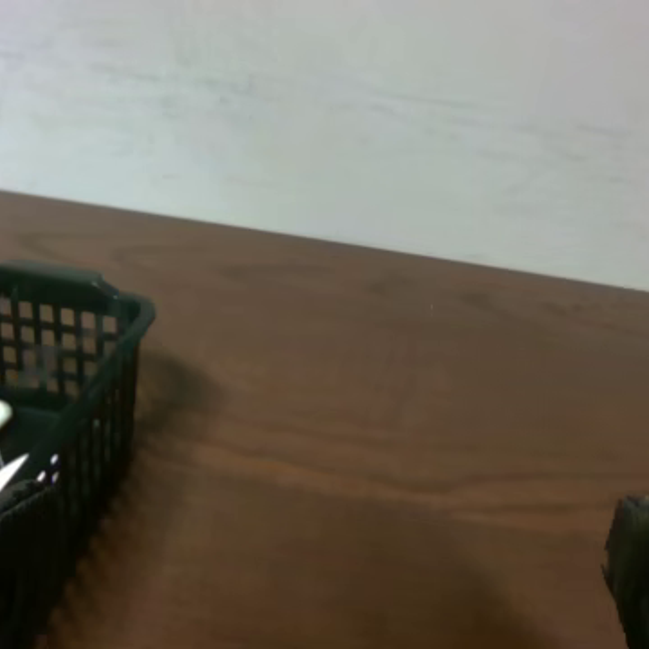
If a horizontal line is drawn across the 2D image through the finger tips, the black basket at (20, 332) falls above it.
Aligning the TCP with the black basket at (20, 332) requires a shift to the left.
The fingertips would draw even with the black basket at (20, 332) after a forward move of 22 centimetres.
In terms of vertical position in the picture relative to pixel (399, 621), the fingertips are further up.
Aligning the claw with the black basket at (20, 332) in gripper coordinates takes 17 centimetres left and 7 centimetres down.
